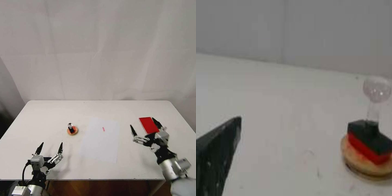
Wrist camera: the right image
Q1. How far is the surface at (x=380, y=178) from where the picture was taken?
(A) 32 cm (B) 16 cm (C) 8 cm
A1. A

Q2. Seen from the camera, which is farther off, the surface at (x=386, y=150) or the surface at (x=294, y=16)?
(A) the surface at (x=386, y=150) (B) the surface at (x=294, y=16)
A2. B

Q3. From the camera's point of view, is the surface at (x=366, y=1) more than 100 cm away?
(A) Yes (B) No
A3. B

